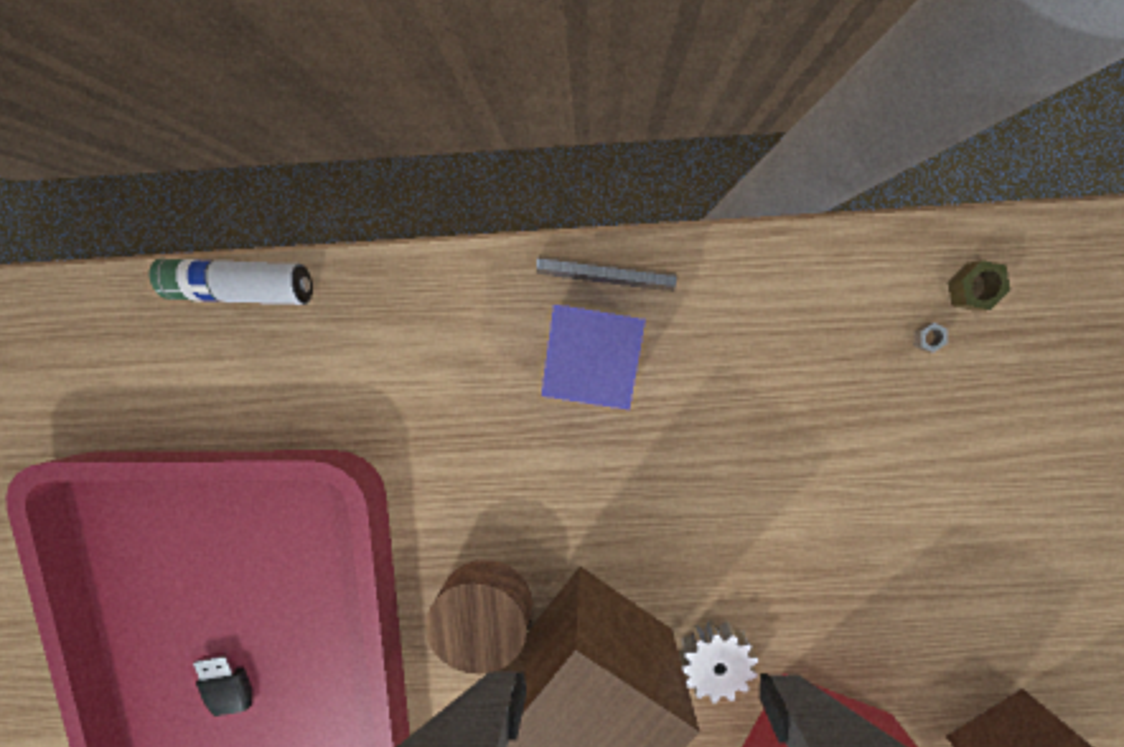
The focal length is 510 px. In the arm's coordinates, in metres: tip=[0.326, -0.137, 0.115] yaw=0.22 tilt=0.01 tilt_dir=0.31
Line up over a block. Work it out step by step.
Block: pixel (596, 699)
Where the gripper would land: (619, 524)
Gap right in the picture ≈ -0.010 m
Gap up in the picture ≈ -0.037 m
Picture right, in the arm's axes = (cos(yaw), sin(yaw)) = (cos(0.22), sin(0.22)) = (0.976, 0.218)
Picture up, in the arm's axes = (-sin(yaw), cos(yaw)) = (-0.218, 0.976)
Move = gap right × picture right + gap up × picture up = -0.010 × (0.976, 0.218) + (-0.037) × (-0.218, 0.976) = (-0.002, -0.038) m
New position = tip + move = (0.326, -0.137) + (-0.002, -0.038) = (0.324, -0.175) m
Length of the move = √((-0.002)² + (-0.038)²) = 0.038 m
Lined up before the move (within 0.02 m)? 0.038 ≥ 0.02, so no
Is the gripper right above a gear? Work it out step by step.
Gear: pixel (718, 661)
Where the gripper would land: (619, 524)
Gap right in the picture ≈ 0.042 m
Gap up in the picture ≈ -0.056 m
Picture right, in the arm's axes = (cos(yaw), sin(yaw)) = (cos(0.22), sin(0.22)) = (0.976, 0.218)
Picture up, in the arm's axes = (-sin(yaw), cos(yaw)) = (-0.218, 0.976)
Move = gap right × picture right + gap up × picture up = 0.042 × (0.976, 0.218) + (-0.056) × (-0.218, 0.976) = (0.053, -0.045) m
New position = tip + move = (0.326, -0.137) + (0.053, -0.045) = (0.379, -0.182) m
Length of the move = √(0.053² + (-0.045)²) = 0.070 m
Lined up (within 0.02 m)? 0.070 ≥ 0.02, so no
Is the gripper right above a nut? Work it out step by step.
Nut: pixel (937, 336)
Where the gripper would land: (619, 524)
Gap right in the picture ≈ 0.122 m
Gap up in the picture ≈ 0.077 m
Picture right, in the arm's axes = (cos(yaw), sin(yaw)) = (cos(0.22), sin(0.22)) = (0.976, 0.218)
Picture up, in the arm's axes = (-sin(yaw), cos(yaw)) = (-0.218, 0.976)
Move = gap right × picture right + gap up × picture up = 0.122 × (0.976, 0.218) + 0.077 × (-0.218, 0.976) = (0.102, 0.102) m
New position = tip + move = (0.326, -0.137) + (0.102, 0.102) = (0.428, -0.035) m
Length of the move = √(0.102² + 0.102²) = 0.144 m
Lined up (within 0.02 m)? 0.144 ≥ 0.02, so no
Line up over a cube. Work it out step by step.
Cube: pixel (591, 356)
Where the gripper would land: (619, 524)
Gap right in the picture ≈ -0.012 m
Gap up in the picture ≈ 0.070 m
Picture right, in the arm's axes = (cos(yaw), sin(yaw)) = (cos(0.22), sin(0.22)) = (0.976, 0.218)
Picture up, in the arm's axes = (-sin(yaw), cos(yaw)) = (-0.218, 0.976)
Move = gap right × picture right + gap up × picture up = -0.012 × (0.976, 0.218) + 0.070 × (-0.218, 0.976) = (-0.027, 0.066) m
New position = tip + move = (0.326, -0.137) + (-0.027, 0.066) = (0.299, -0.071) m
Length of the move = √((-0.027)² + 0.066²) = 0.071 m
Lined up before the move (within 0.02 m)? 0.071 ≥ 0.02, so no
